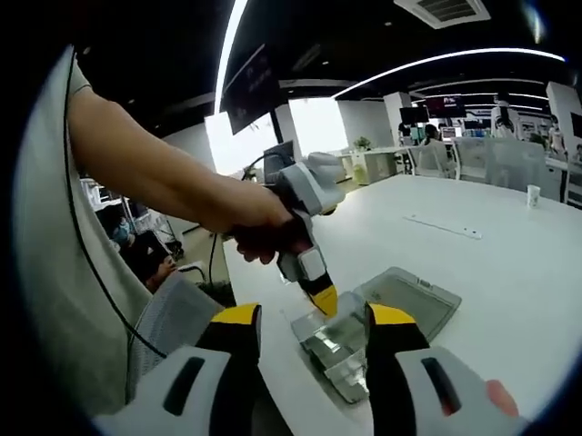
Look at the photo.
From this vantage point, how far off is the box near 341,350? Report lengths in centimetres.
I'd estimate 24.1 centimetres.
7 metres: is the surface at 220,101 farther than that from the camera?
no
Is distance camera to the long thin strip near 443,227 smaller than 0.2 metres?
no
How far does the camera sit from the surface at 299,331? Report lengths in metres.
Around 0.262 metres.
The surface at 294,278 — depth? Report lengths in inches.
That's 8.0 inches.
